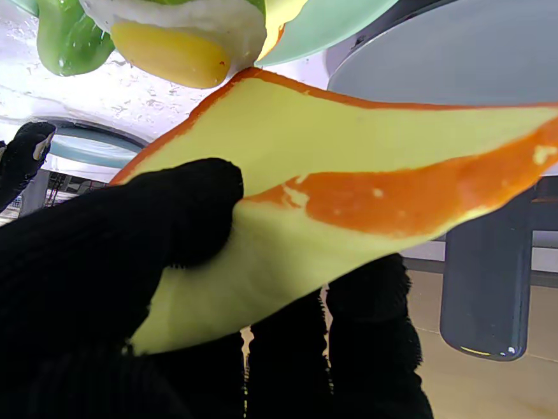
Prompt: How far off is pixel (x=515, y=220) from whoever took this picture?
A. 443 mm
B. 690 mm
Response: A.

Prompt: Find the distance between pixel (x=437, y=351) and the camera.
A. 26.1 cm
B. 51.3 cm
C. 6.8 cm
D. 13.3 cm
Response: B.

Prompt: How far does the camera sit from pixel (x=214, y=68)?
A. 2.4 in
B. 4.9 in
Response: B.

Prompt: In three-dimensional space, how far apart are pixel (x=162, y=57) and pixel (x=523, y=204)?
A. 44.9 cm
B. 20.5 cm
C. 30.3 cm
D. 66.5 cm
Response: A.

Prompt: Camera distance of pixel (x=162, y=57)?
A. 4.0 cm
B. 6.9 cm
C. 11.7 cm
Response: C.

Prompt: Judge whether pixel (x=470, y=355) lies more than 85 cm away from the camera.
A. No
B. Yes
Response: A.

